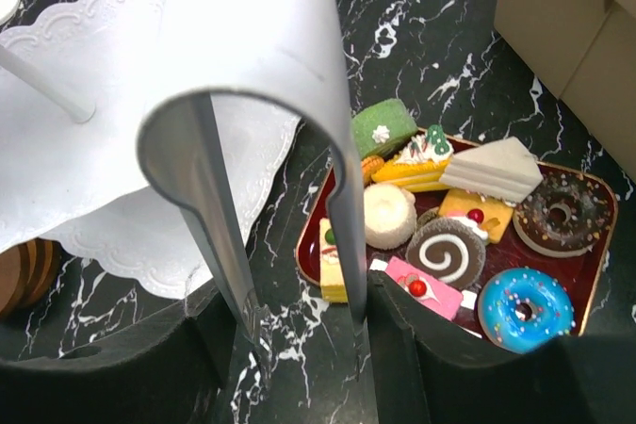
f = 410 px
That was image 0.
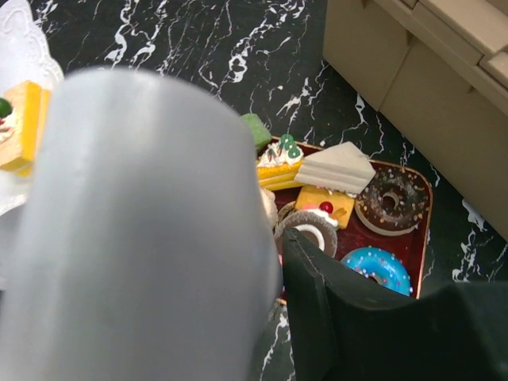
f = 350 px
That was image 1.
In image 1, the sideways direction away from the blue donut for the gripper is left.
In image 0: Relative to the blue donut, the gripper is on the left.
